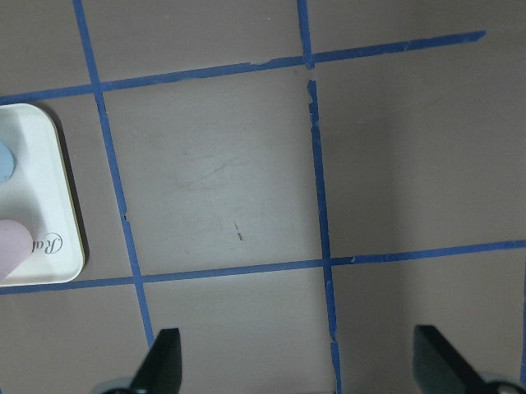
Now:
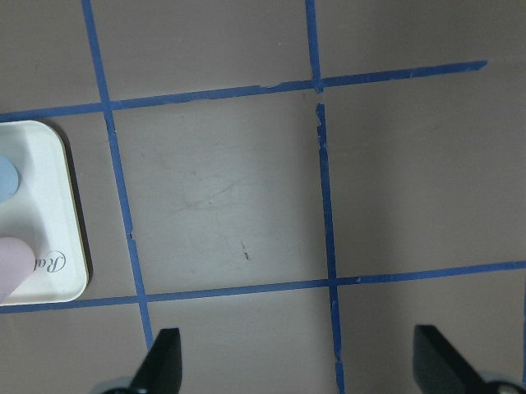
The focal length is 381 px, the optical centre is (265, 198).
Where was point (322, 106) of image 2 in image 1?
[314, 82]
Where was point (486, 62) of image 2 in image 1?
[484, 33]
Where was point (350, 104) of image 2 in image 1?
[342, 80]
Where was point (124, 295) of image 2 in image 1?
[120, 276]
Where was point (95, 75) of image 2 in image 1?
[84, 55]
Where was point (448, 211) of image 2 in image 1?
[445, 189]
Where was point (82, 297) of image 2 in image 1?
[79, 278]
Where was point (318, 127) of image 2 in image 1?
[310, 104]
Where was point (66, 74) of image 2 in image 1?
[56, 55]
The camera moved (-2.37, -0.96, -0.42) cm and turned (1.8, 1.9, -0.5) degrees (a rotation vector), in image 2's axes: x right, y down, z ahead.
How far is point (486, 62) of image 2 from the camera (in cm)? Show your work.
Same point in image 1: (484, 33)
Lens distortion: small
Without the rotation = (484, 33) rotated by (-1.8, -1.9, 0.5) degrees = (466, 52)
Disparity in x = 466 - 486 = -20 px
Pixels from centre = 466 - 265 = 201 px
Depth = (focal length * move right - pixels from centre * move ahead) / disparity = (381 * (-2.37) - 201 * (-0.42)) / (-20) = (-902.97 - (-84.42)) / (-20) = -818.55 / (-20) = 40.9 cm
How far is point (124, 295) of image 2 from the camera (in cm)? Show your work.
Same point in image 1: (120, 276)
Lens distortion: small
Without the rotation = (120, 276) rotated by (-1.8, -1.9, 0.5) degrees = (104, 288)
Disparity in x = 104 - 124 = -20 px
Pixels from centre = 104 - 265 = -161 px
Depth = (focal length * move right - pixels from centre * move ahead) / disparity = (381 * (-2.37) - (-161) * (-0.42)) / (-20) = (-902.97 - 67.62) / (-20) = -970.59 / (-20) = 48.5 cm
